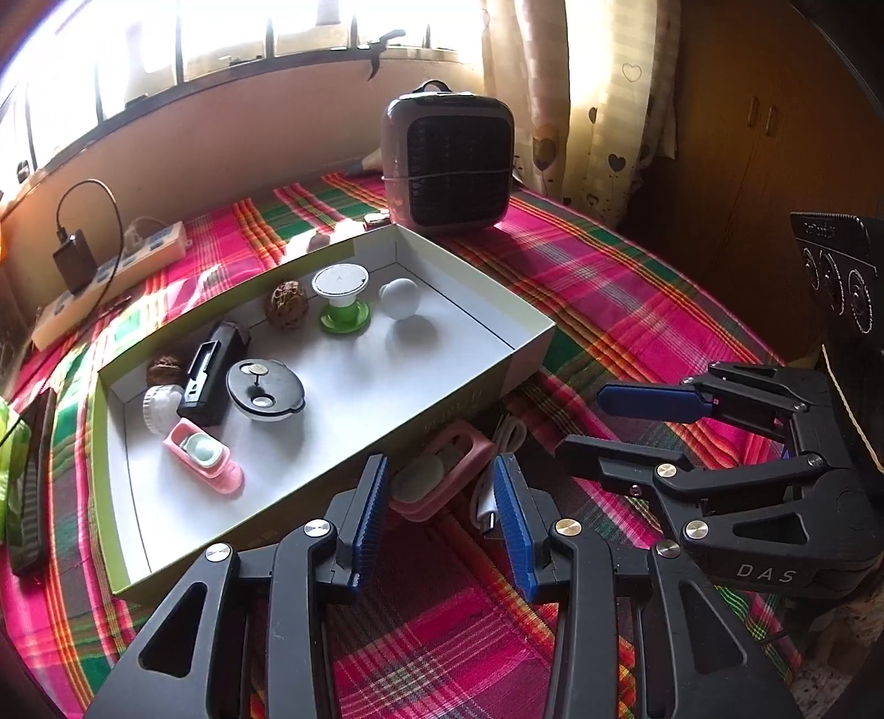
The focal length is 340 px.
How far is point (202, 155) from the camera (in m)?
0.324
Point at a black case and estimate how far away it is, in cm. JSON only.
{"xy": [212, 373], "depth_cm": 15.2}
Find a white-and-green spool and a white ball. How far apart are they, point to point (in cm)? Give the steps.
White-and-green spool: pixel (341, 292), depth: about 18.1 cm
White ball: pixel (398, 297), depth: about 19.8 cm
Offset in the image plane: about 3.0 cm
Depth offset = 19.8 - 18.1 = 1.7 cm
Straight-line distance = sqrt(offset in the image plane^2 + depth offset^2) = sqrt(3.0^2 + 1.7^2) = 3.4 cm
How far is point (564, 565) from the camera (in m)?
0.068
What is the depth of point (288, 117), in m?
0.366
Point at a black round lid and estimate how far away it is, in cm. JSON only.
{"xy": [263, 382], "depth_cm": 15.4}
